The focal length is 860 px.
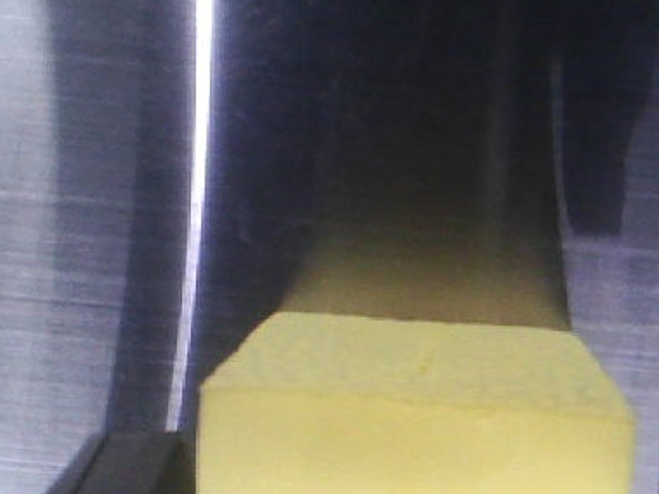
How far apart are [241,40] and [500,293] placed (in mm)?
68

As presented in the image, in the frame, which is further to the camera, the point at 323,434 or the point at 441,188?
the point at 441,188

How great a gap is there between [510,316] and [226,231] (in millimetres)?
57

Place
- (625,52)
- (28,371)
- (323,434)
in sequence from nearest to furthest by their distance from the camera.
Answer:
(323,434) → (625,52) → (28,371)

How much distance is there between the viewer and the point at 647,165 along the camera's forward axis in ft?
0.515

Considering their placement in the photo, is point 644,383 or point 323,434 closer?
point 323,434

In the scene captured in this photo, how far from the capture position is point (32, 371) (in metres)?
0.175

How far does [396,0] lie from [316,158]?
0.107 feet

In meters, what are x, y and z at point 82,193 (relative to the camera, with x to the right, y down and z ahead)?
(-0.047, -0.010, 0.170)

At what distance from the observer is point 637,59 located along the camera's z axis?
0.509 feet

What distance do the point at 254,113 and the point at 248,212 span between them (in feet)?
0.061

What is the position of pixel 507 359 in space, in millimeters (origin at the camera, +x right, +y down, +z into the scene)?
(28, 18, 131)

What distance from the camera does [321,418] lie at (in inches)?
4.17

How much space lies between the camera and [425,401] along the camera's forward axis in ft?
0.346

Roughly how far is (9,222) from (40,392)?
34mm

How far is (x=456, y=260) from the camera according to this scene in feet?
0.536

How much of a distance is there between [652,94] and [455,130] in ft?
0.122

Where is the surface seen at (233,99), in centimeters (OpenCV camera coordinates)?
(-1.8, -2.8, 16.5)

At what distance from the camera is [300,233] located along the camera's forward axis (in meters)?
0.166

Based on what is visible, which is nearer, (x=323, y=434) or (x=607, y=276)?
(x=323, y=434)

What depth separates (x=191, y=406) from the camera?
0.172 meters

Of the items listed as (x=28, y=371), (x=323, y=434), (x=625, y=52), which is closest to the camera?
(x=323, y=434)

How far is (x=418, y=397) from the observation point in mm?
106
